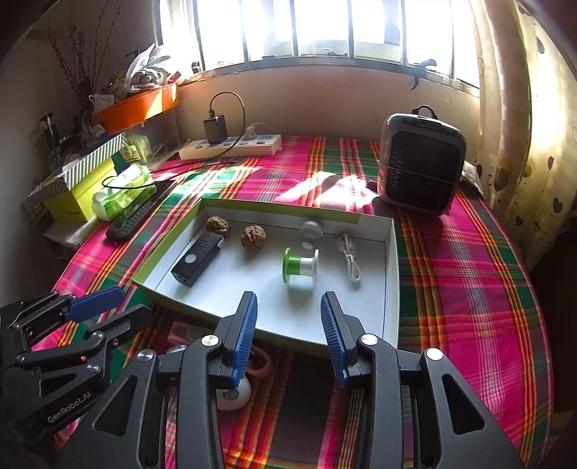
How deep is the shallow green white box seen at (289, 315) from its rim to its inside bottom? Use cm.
3.3 centimetres
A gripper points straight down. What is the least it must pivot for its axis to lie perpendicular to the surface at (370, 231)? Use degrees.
87 deg
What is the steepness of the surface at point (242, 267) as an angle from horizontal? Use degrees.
1 deg
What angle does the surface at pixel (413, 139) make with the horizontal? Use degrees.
84 deg
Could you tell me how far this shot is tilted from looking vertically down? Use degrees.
47 deg
